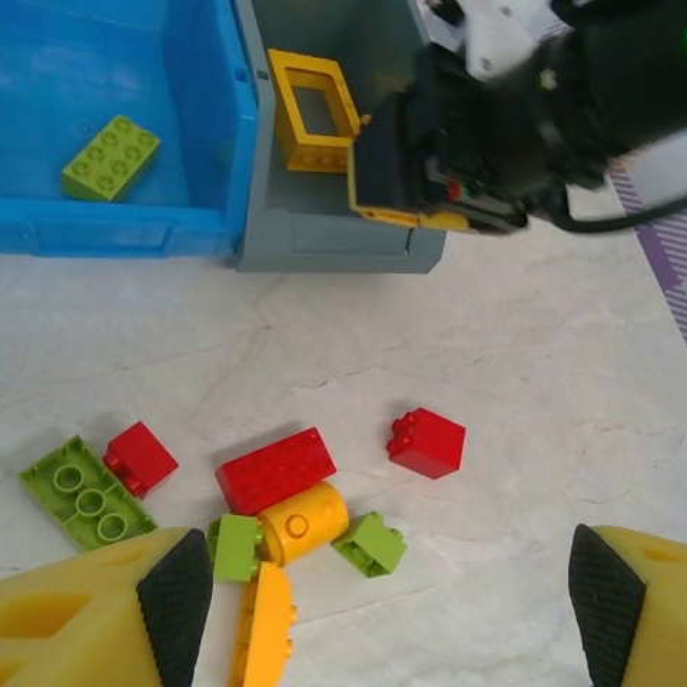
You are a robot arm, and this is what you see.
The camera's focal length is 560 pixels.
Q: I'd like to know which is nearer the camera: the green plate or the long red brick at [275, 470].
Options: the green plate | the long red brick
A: the green plate
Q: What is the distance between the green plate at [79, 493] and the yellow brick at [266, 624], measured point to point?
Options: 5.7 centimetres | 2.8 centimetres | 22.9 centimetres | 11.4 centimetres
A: 11.4 centimetres
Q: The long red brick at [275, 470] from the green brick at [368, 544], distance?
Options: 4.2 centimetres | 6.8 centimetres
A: 6.8 centimetres
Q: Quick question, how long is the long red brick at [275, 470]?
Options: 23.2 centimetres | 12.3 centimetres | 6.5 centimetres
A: 6.5 centimetres
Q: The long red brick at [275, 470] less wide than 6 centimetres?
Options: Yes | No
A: Yes
